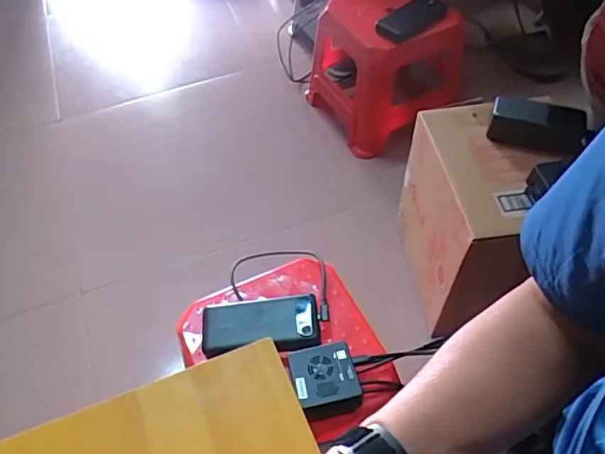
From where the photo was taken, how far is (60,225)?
1139mm

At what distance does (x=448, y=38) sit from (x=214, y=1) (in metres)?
0.715

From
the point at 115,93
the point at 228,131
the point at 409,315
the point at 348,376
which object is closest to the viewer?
the point at 348,376

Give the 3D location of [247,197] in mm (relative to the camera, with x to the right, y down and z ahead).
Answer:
(-127, -66, 1170)

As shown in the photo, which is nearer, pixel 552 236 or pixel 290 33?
pixel 552 236

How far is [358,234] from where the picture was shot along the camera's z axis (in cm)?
111.4

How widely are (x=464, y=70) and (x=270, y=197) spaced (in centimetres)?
54.1

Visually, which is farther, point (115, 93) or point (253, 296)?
point (115, 93)

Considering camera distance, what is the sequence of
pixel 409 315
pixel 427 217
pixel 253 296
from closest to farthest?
pixel 253 296
pixel 427 217
pixel 409 315

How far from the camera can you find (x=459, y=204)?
2.499 ft

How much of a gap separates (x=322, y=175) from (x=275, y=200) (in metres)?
0.121

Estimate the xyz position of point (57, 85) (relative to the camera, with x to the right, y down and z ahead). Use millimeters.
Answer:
(-689, -398, 1412)

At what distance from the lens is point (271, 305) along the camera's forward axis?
0.688 meters

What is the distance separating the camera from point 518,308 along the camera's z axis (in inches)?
15.75

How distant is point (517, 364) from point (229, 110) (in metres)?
0.936

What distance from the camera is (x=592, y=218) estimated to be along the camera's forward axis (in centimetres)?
31.0

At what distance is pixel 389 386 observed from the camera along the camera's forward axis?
64.7 cm

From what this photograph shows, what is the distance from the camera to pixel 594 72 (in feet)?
2.527

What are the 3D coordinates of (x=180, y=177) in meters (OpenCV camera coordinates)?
(-0.273, -0.109, 1.138)

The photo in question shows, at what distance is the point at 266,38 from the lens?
1.446 meters

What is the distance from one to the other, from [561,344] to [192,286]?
76.9cm

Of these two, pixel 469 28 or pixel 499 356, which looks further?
pixel 469 28
